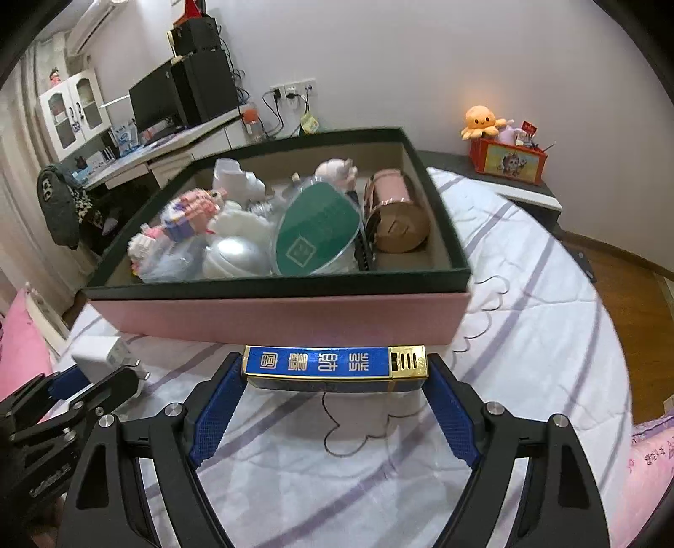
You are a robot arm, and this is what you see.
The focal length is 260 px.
The distance between the lens and the surface at 156,236 is 8 inches.
The distance between the lens and the surface at 264,218 is 7 inches.
The distance between the lens and the surface at 314,148 is 11 inches.
The distance between the lens and the surface at 161,385 is 6 inches.
The distance between the lens and the surface at 152,141 is 44 inches.
The distance between the lens and the surface at 121,319 is 6 inches.
The range from the camera to the surface at 328,383 is 4 inches.
Going straight from the surface at 314,148 to the surface at 328,383 covers 11 inches.
